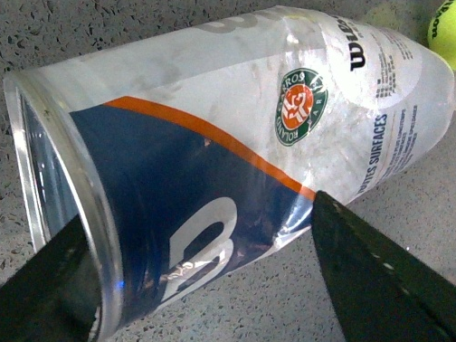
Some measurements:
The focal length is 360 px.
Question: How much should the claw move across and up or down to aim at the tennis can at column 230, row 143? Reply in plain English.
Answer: Centering the claw on the tennis can at column 230, row 143 means moving it 0.2 inches to the right and 0.7 inches up.

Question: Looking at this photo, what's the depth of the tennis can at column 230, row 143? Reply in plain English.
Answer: The distance between the lens and the tennis can at column 230, row 143 is 3.9 inches.

